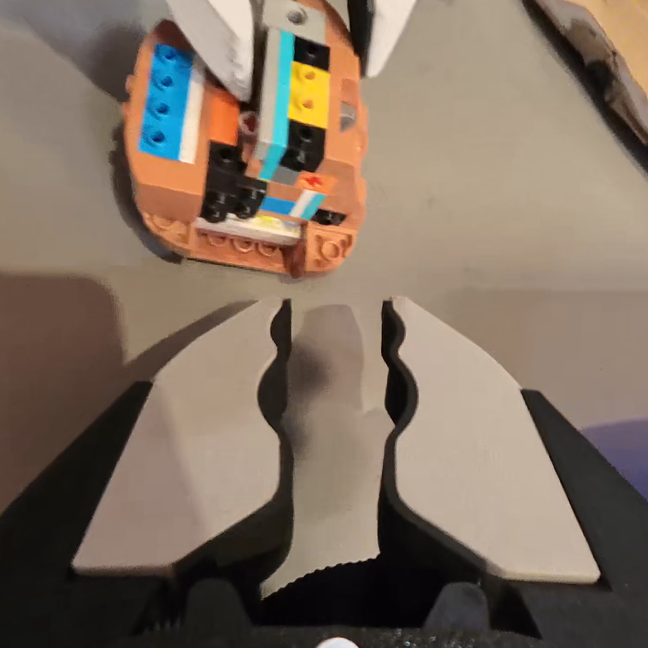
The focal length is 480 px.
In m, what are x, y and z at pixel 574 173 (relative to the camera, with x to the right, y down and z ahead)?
(0.120, -0.071, 0.226)

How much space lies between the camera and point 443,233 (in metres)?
0.192

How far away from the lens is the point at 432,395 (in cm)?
9.1

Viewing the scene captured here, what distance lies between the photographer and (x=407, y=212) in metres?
0.189

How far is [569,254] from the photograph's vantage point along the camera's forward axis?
0.213 metres

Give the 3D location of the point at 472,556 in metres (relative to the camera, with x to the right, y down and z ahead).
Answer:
(0.020, 0.031, 0.064)

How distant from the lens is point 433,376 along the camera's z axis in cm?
9.7

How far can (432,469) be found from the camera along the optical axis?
76mm

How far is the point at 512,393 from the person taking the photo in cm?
9.2

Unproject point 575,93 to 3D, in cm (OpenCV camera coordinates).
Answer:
(12.7, -11.6, 24.0)

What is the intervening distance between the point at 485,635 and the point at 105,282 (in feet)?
0.436

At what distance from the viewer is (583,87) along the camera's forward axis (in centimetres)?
24.4

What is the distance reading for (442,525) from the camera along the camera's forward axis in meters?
0.067
